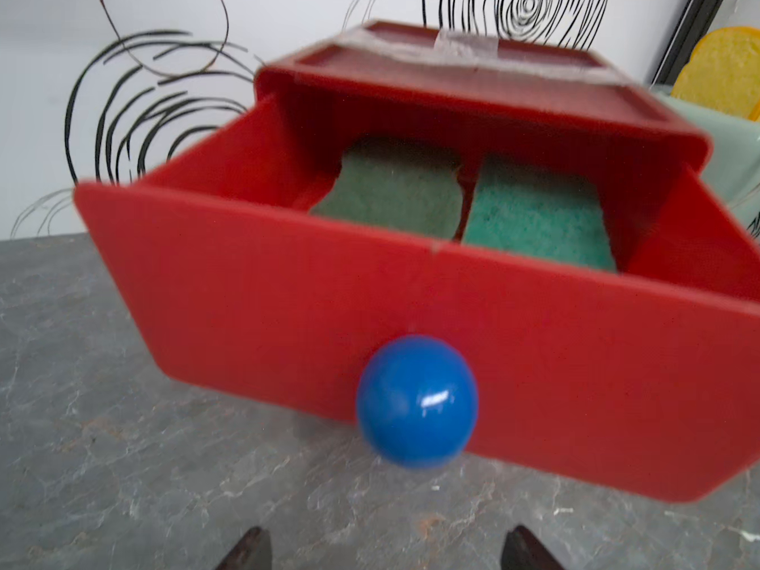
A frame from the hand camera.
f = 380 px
<question>How far are the fingers' ends from the knob?
A: 0.5 inches
B: 0.9 inches
C: 1.4 inches
D: 2.4 inches</question>
<answer>C: 1.4 inches</answer>
